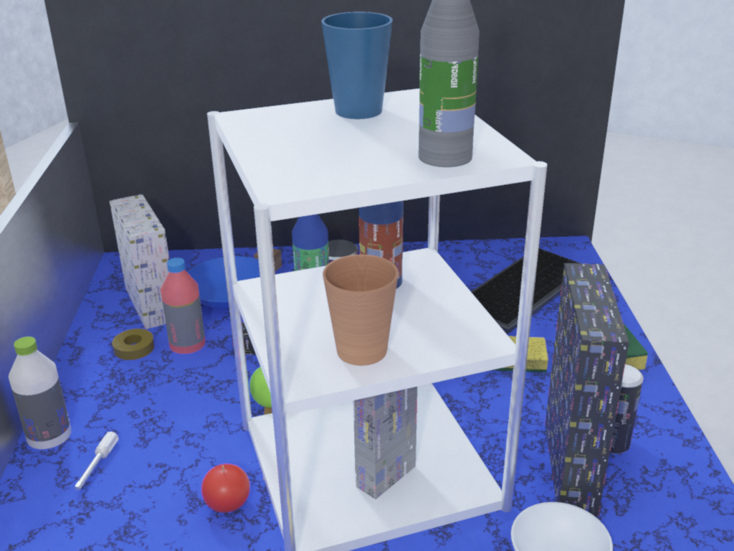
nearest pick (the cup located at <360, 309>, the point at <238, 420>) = the cup located at <360, 309>
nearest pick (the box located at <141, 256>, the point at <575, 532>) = the point at <575, 532>
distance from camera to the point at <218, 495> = 1.14 meters
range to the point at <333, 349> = 1.05 meters
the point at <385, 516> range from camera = 1.14 meters
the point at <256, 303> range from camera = 1.14 meters
